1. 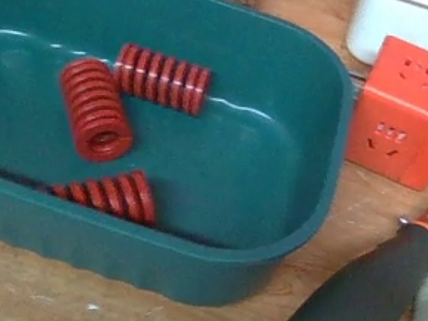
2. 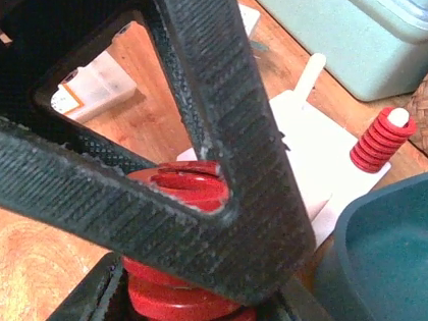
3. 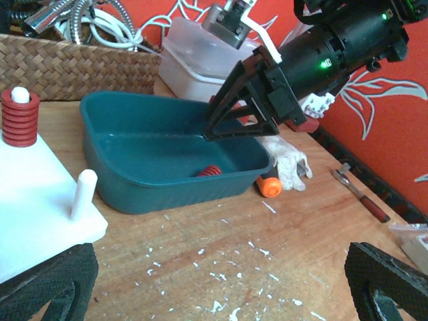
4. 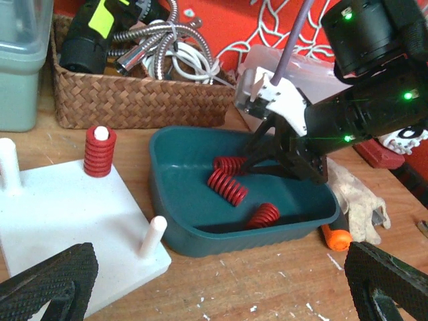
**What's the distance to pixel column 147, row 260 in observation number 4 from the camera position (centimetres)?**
about 25.0 centimeters

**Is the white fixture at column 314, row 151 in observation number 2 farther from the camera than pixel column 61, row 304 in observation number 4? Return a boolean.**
true

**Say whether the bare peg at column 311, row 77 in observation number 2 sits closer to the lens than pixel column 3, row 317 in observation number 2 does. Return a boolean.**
false

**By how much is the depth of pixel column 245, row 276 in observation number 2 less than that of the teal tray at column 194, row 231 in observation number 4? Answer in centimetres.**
17.0 centimeters

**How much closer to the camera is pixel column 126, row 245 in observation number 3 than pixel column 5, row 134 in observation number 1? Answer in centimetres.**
6.2 centimeters

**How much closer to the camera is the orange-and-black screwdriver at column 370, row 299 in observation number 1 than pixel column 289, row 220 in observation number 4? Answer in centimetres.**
13.3 centimeters

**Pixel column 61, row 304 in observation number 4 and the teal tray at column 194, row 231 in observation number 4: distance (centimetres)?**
about 15.4 centimeters

